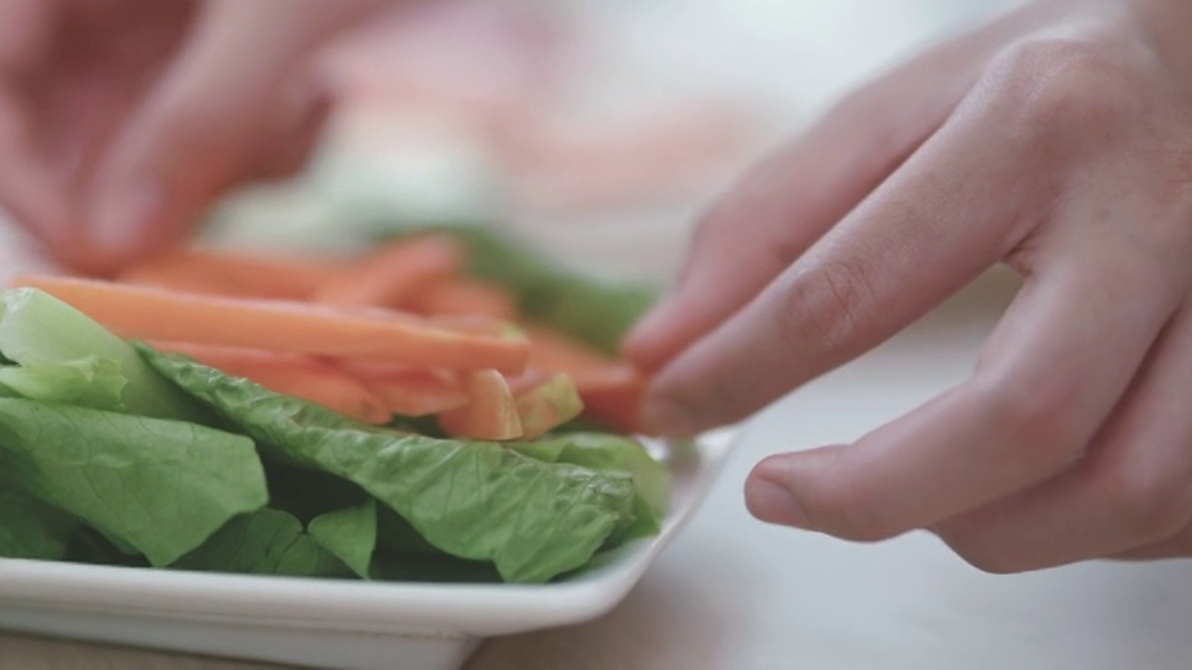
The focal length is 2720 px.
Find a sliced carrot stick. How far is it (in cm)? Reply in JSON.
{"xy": [278, 327], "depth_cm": 45.6}
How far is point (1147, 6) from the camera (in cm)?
45.1
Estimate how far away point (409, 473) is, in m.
0.430
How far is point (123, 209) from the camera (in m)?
0.580
